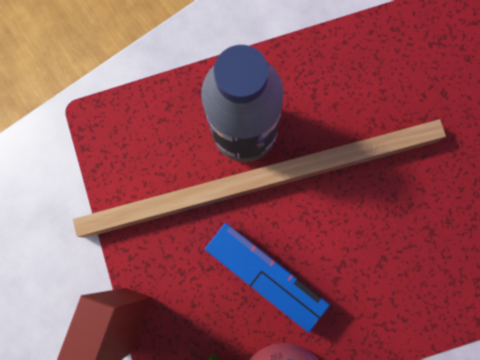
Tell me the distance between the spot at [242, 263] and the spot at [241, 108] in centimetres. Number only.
12
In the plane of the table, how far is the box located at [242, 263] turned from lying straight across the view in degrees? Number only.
38
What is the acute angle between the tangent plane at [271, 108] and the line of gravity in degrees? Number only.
26
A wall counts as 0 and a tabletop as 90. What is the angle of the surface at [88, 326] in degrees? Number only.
90
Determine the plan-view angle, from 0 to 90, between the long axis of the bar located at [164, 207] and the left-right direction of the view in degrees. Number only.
15
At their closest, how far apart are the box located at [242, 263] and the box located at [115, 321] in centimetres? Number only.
5
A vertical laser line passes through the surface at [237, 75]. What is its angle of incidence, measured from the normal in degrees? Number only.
0
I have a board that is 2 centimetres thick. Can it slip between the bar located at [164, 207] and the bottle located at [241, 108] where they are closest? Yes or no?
No
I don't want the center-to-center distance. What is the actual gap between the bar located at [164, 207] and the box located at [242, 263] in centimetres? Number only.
2
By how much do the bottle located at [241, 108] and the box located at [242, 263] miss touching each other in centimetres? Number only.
5
